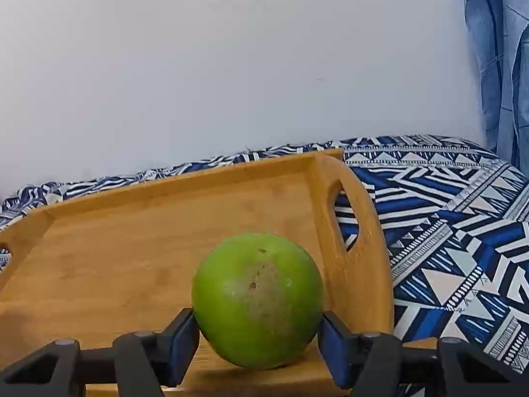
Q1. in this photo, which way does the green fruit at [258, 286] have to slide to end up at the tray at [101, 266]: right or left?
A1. left

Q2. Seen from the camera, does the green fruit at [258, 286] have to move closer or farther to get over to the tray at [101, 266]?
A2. farther

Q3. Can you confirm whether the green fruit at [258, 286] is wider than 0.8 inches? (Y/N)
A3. Y.

